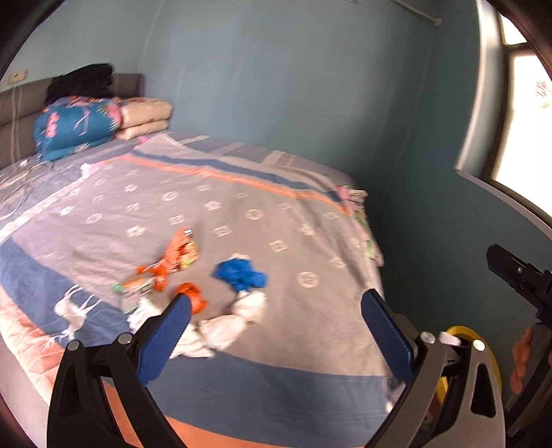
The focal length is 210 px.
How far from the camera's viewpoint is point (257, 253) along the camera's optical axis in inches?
19.68

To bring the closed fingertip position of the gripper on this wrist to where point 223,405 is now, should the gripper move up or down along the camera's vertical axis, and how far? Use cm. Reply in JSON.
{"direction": "down", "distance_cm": 19.0}

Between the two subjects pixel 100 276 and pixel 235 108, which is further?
pixel 235 108

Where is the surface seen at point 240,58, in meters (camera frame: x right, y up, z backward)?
(-0.300, 1.466, -1.297)

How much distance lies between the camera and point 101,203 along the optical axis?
1.598 feet

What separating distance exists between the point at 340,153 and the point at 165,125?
161.3 cm

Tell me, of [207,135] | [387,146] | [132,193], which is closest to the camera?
[132,193]

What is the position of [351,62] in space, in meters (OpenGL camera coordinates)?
(0.572, 1.312, -1.151)

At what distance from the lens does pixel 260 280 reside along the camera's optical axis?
40.8cm

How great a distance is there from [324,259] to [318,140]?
129.6cm

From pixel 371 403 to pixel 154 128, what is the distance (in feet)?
6.86

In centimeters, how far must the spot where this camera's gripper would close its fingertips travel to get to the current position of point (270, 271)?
33.6

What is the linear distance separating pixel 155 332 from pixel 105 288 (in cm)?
35.7

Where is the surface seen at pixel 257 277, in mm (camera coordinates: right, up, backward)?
(-36, -84, -408)

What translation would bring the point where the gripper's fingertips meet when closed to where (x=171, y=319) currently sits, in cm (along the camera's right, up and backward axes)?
(-4.9, -0.5, 4.6)

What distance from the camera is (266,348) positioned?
30.2 centimetres

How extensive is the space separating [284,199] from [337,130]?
1.08m

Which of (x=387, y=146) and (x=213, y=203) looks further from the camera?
(x=387, y=146)

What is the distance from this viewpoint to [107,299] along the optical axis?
0.906 feet

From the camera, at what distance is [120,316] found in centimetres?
26.2

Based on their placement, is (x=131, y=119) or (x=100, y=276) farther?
(x=131, y=119)

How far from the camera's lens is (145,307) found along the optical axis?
0.27 meters

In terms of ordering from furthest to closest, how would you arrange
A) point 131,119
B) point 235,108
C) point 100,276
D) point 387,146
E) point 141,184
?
1. point 235,108
2. point 387,146
3. point 131,119
4. point 141,184
5. point 100,276

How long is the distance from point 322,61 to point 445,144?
42.94 inches

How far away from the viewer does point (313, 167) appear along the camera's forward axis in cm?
141.7

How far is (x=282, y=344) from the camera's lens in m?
0.31

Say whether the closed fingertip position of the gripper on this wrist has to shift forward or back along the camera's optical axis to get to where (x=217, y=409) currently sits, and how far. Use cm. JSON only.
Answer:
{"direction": "forward", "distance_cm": 6.5}
